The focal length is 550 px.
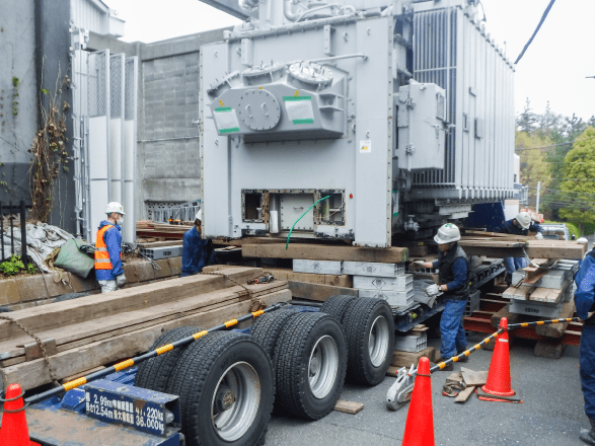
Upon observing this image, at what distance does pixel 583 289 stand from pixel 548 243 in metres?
2.75

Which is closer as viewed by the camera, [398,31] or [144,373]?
[144,373]

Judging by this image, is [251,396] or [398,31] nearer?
[251,396]

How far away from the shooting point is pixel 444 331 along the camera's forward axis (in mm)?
6736

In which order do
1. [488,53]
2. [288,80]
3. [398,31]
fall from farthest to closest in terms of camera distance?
1. [488,53]
2. [398,31]
3. [288,80]

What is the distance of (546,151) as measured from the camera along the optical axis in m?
66.2

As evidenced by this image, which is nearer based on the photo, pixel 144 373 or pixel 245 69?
pixel 144 373

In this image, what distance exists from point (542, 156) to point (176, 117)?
177ft

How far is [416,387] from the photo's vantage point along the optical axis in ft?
13.5

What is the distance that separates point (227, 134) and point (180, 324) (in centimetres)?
264

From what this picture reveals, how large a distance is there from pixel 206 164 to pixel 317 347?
320 cm

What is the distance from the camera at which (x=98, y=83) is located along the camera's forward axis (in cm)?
903

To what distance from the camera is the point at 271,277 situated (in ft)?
21.1

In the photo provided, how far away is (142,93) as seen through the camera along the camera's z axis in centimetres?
1979

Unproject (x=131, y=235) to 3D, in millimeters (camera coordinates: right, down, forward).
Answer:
(-2693, 205, 8951)

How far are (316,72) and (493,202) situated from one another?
5572 mm

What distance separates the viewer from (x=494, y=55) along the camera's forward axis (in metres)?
9.07

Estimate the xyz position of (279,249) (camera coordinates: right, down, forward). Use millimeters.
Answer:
(-227, 333, 6859)

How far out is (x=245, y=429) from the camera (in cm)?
407

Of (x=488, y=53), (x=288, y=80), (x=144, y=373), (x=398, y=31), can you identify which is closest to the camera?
(x=144, y=373)

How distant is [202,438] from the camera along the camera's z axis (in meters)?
3.62

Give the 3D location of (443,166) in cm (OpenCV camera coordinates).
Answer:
(180, -69, 680)

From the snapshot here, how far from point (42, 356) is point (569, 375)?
18.8 feet
